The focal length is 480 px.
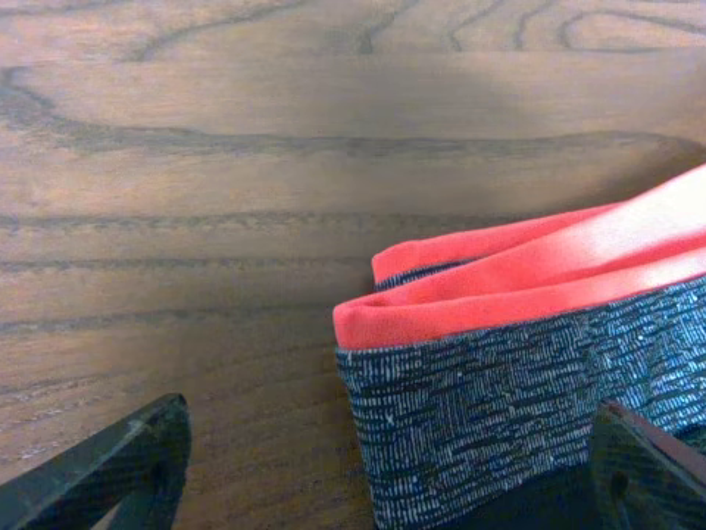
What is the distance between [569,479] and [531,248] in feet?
0.198

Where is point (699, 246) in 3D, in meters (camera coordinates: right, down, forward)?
(0.101, -0.005, 0.131)

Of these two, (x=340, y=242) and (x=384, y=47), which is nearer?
(x=340, y=242)

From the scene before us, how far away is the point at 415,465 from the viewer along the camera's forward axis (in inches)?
4.09

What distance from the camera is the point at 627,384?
11.5 centimetres

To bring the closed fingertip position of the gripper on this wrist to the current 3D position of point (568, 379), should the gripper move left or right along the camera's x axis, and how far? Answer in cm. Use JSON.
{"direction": "right", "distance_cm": 4.6}

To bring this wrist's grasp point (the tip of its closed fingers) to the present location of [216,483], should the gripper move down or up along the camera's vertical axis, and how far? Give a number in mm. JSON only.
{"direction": "down", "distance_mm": 17}

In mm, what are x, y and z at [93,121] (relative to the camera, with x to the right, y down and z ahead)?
(-77, -43, 148)

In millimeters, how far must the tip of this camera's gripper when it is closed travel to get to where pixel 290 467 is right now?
37

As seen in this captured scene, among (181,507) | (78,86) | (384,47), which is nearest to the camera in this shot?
(181,507)

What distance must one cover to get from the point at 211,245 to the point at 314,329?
1.49 inches

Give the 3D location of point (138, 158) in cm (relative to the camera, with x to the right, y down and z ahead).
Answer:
(-6.3, -3.2, 14.5)

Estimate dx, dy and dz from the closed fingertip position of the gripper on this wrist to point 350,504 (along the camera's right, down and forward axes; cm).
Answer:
(-0.8, 2.5, 2.3)

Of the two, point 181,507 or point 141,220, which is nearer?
point 181,507

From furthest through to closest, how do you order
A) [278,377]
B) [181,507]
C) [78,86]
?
[78,86] → [278,377] → [181,507]

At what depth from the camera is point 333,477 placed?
0.119m

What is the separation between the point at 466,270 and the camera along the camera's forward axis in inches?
5.00

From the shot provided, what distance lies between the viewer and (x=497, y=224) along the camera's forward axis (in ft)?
0.505

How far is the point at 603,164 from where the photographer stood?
17.0 cm

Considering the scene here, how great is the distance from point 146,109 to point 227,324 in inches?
2.92

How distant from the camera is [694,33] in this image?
0.689ft

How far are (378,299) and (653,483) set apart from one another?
7.0 centimetres

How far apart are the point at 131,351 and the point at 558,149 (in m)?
0.153

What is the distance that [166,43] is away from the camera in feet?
0.535

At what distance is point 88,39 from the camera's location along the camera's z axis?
159 mm

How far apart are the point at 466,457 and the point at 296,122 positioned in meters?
0.113
